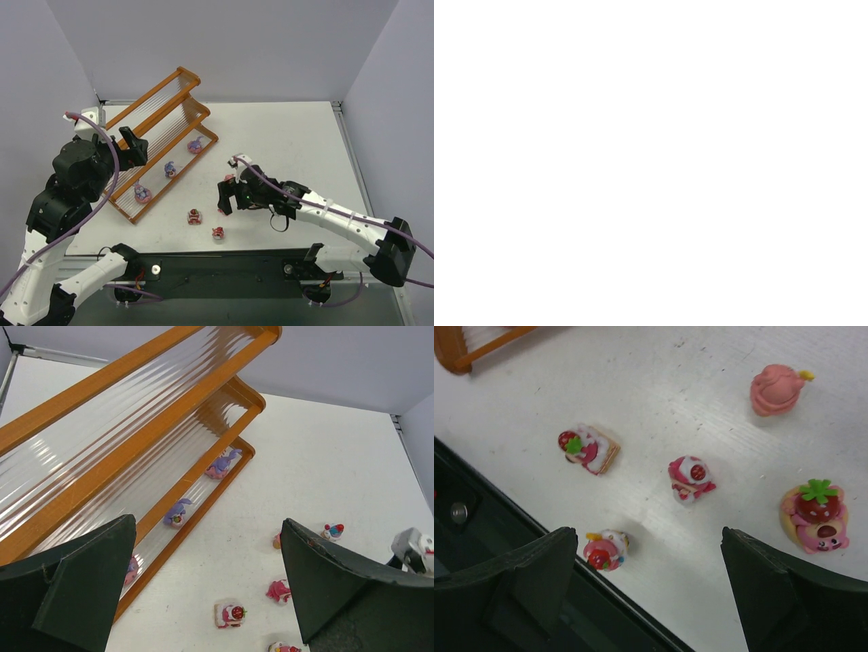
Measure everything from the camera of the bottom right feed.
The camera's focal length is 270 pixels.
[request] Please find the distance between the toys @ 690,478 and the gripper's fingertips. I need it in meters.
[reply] 0.088m.
